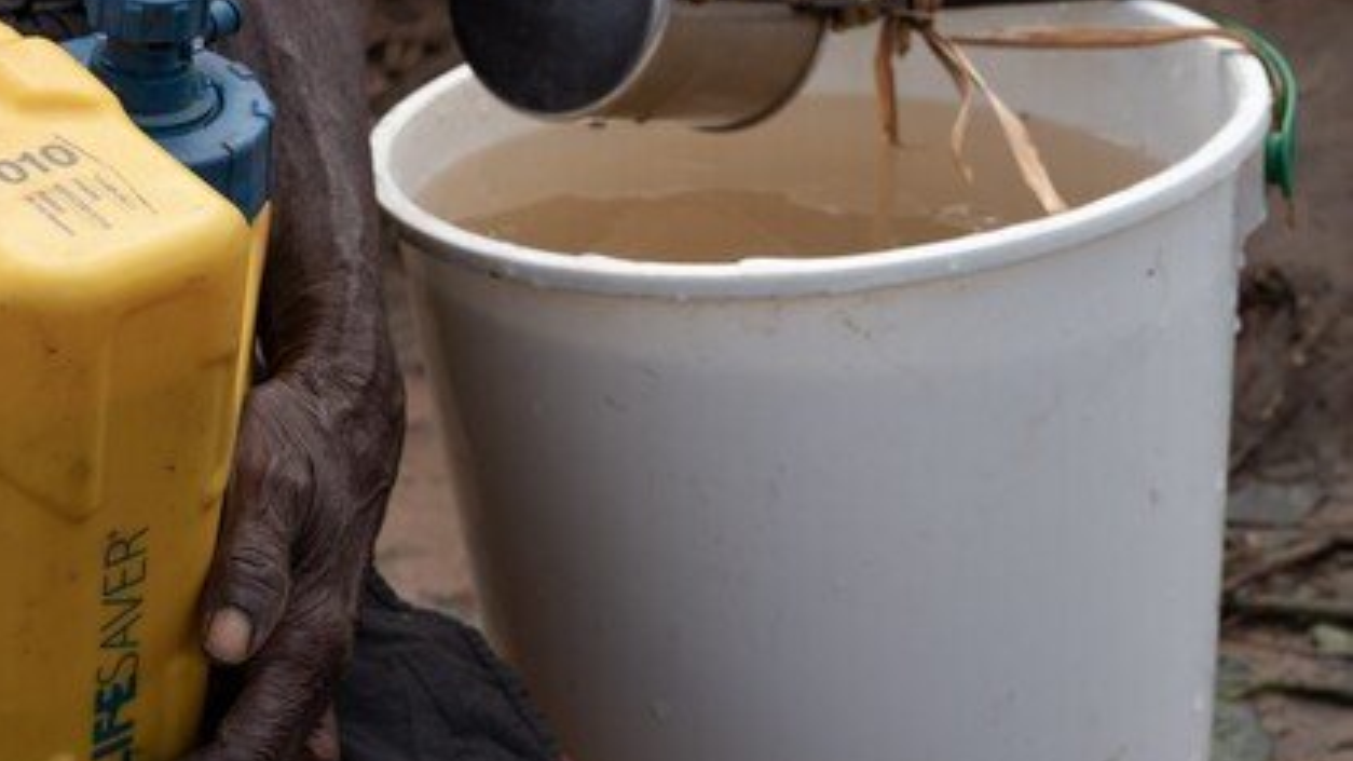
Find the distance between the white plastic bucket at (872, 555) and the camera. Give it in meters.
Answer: That's 1.591m.
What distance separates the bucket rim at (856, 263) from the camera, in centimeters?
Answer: I'd estimate 153.4cm.
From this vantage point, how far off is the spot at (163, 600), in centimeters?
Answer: Its depth is about 134.5cm.
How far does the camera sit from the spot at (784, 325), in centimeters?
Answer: Somewhere near 155.0cm.
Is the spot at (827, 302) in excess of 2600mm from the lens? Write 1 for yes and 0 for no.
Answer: 0
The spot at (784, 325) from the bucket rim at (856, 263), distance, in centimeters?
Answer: Roughly 3.5cm in a straight line.
